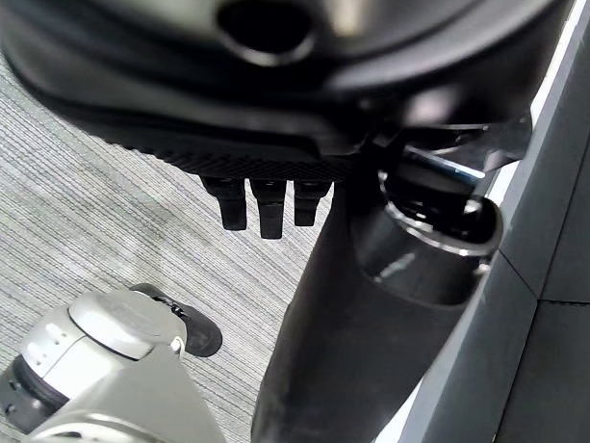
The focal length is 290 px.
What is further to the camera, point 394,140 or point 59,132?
point 59,132

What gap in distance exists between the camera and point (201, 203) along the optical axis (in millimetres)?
570

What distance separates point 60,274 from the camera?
475mm

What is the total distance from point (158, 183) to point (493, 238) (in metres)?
0.56

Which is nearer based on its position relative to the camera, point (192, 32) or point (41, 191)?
point (192, 32)

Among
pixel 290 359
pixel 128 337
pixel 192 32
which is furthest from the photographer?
pixel 128 337

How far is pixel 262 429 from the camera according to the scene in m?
0.10

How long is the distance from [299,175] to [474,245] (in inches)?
1.77

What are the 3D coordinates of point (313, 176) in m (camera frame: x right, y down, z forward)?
(0.005, -0.012, 0.079)

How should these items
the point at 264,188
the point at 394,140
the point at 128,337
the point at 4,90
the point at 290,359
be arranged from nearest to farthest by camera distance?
the point at 394,140
the point at 290,359
the point at 264,188
the point at 128,337
the point at 4,90

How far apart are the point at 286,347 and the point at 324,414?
0.074 feet

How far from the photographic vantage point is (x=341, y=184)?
8.1cm

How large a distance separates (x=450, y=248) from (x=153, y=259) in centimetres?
55.2

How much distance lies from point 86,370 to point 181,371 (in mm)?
60

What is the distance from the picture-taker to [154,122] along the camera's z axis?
0.05 m

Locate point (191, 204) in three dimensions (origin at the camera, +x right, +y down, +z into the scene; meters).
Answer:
(-0.197, -0.031, 0.562)

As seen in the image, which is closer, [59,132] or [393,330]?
[393,330]

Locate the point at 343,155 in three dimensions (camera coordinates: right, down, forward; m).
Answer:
(0.011, -0.015, 0.066)

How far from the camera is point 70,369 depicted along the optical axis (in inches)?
7.64

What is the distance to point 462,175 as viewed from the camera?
69mm

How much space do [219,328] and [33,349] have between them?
1.308ft

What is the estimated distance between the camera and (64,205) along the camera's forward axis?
482 millimetres

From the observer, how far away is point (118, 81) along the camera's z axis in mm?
49
